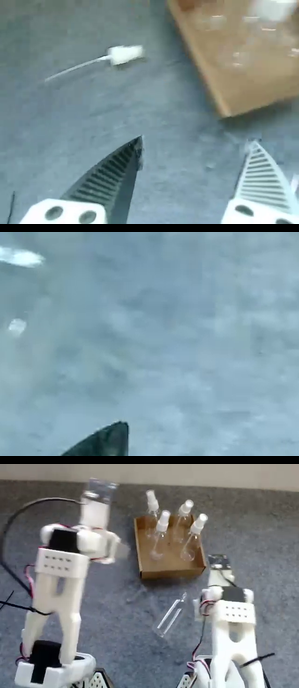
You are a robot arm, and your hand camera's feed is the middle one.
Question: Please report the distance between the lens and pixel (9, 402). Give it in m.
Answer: ~0.176 meters

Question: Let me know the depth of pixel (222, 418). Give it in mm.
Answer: ~172 millimeters

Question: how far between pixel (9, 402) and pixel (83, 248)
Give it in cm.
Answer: ~6.1 centimeters

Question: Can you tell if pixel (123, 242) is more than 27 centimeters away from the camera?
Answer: nope

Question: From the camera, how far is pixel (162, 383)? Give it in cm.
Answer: ~16.9 centimeters

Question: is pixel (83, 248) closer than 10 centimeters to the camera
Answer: nope

